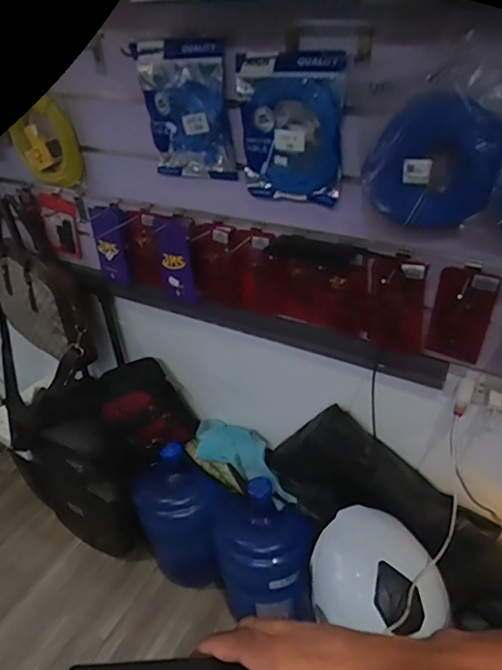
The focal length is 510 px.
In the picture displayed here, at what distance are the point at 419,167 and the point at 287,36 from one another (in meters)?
0.311

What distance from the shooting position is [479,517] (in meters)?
0.987

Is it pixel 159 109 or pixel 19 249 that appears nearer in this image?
pixel 159 109

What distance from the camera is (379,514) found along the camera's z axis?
957 mm

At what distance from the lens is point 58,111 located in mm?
1102

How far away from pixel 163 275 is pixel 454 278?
1.989 ft

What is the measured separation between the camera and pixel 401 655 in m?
0.315

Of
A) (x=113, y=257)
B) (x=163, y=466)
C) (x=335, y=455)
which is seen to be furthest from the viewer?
(x=163, y=466)

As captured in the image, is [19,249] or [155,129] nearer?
[155,129]

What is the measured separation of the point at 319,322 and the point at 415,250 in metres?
0.228

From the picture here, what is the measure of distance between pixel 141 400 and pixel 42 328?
0.326 meters

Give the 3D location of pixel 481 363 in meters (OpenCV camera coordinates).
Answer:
(0.391, 0.048, 0.865)

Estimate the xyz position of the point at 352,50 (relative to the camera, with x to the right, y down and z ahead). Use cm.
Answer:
(15.1, -42.3, 75.9)

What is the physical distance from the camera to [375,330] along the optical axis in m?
0.940

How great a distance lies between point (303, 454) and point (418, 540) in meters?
0.297

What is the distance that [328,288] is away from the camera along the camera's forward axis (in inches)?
37.18

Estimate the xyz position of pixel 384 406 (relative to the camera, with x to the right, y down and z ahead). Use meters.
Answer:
(0.270, 0.144, 1.031)

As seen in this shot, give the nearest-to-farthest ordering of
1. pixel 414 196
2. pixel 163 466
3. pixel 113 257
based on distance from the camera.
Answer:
pixel 414 196 → pixel 113 257 → pixel 163 466

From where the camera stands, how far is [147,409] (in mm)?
1265

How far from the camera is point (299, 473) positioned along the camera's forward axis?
3.884ft

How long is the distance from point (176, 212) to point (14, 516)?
1228mm

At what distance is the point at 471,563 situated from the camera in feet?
3.301

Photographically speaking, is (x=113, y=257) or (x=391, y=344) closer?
(x=391, y=344)
